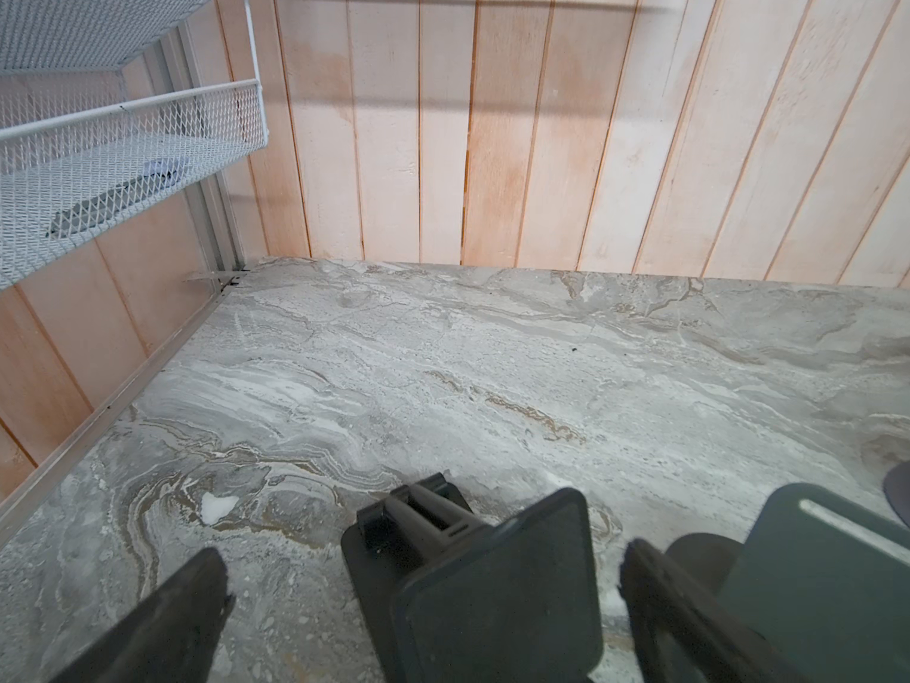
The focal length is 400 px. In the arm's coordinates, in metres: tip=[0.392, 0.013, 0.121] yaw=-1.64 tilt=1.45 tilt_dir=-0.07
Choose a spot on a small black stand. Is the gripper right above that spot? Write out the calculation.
Small black stand: at (480, 585)
Going straight down, the gripper lands at: (424, 590)
Gap right in the image ≈ 0.016 m
Gap up in the image ≈ 0.005 m
Image right, in the arm's axes = (cos(yaw), sin(yaw)) = (cos(-1.64), sin(-1.64)) = (-0.069, -0.998)
Image up, in the arm's axes = (-sin(yaw), cos(yaw)) = (0.998, -0.069)
Move = gap right · image right + gap up · image up = 0.016 · (-0.069, -0.998) + 0.005 · (0.998, -0.069) = (0.004, -0.016) m
New position = tip + move = (0.392, 0.013) + (0.004, -0.016) = (0.396, -0.003) m
Length of the move = √(0.004² + (-0.016)²) = 0.016 m
Lined up (within 0.02 m)? 0.016 < 0.02, so yes
